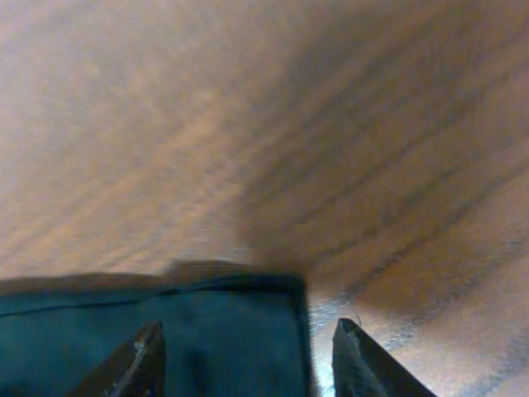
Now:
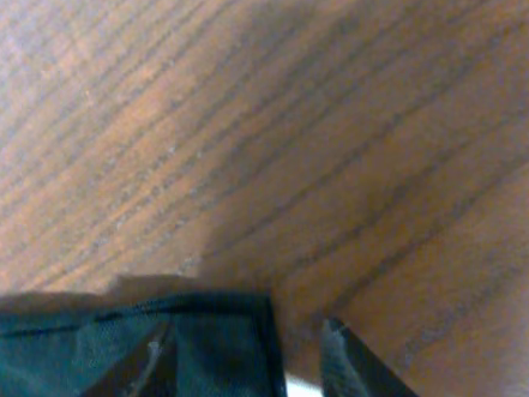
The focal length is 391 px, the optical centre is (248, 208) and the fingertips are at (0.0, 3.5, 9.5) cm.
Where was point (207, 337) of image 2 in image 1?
[250, 310]
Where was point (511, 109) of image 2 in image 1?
[497, 142]
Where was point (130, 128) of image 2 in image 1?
[190, 140]
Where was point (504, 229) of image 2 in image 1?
[489, 232]
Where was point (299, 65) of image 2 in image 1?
[334, 97]
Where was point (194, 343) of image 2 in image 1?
[239, 314]
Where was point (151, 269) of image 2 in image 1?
[203, 255]
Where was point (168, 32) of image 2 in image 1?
[226, 64]
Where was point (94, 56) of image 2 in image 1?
[161, 80]
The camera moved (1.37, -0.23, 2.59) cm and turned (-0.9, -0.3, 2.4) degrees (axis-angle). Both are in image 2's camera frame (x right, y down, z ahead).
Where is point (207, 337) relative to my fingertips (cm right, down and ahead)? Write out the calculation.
In image 1: (250, 310)
Lens distortion: small
Corrected for the turn = (250, 310) rotated by (0.9, 0.3, -2.4) degrees = (256, 303)
Parallax in x = 256 - 207 = 49 px
Pixels from centre = 256 - 248 = 8 px
Depth = (focal length × move right - pixels from centre × move ahead) / parallax = (391 × 1.37 - 8 × 2.59) / 49 = (535.67 - 20.72) / 49 = 514.95 / 49 = 10.5 cm
Right of the camera = (x - centre x) × depth / focal length = (207 - 248) × 10.5 / 391 = -1.1 cm
Down from the camera = (y - centre y) × depth / focal length = (337 - 208) × 10.5 / 391 = 3.5 cm
Offset = (right, down, depth) - fingertips = (-1.1, 3.5, 10.5) - (0.0, 3.5, 9.5) = (-1.1, 0.0, 1.0) cm
Between the fingers? maybe
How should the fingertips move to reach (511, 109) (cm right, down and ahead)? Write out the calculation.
In image 1: (497, 142)
Lens distortion: small
Corrected for the turn = (497, 142) rotated by (0.9, 0.3, -2.4) degrees = (498, 125)
Parallax in y = 125 - 109 = 16 px
Pixels from centre = 125 - 208 = -83 px
Depth = (focal length × move down - pixels from centre × move ahead) / parallax = (391 × (-0.23) - (-83) × 2.59) / 16 = (-89.93 - (-214.97)) / 16 = 125.04 / 16 = 7.8 cm
Right of the camera = (x - centre x) × depth / focal length = (511 - 248) × 7.8 / 391 = 5.2 cm
Down from the camera = (y - centre y) × depth / focal length = (109 - 208) × 7.8 / 391 = -2.0 cm
Offset = (right, down, depth) - fingertips = (5.2, -2.0, 7.8) - (0.0, 3.5, 9.5) = (5.2, -5.5, -1.7) cm
Between the fingers? no
